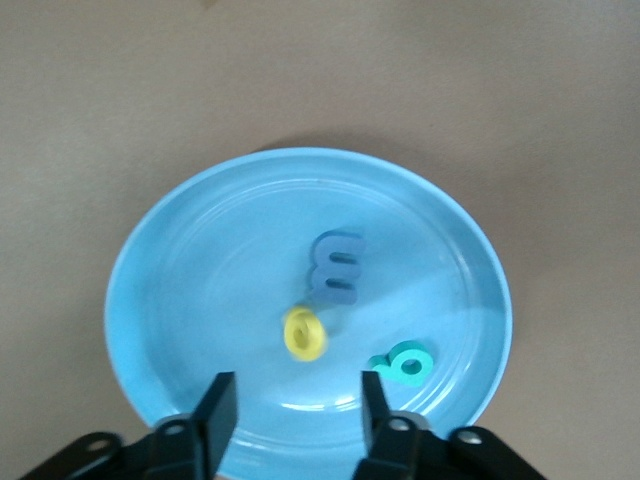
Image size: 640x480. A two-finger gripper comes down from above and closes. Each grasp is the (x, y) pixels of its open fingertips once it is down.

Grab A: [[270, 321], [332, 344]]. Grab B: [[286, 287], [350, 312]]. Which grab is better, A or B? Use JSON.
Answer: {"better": "A", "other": "slips"}

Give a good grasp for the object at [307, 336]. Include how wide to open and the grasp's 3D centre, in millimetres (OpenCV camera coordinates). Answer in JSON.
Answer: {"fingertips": [[265, 325], [344, 331]], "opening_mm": 42, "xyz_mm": [-10, 44, 204]}

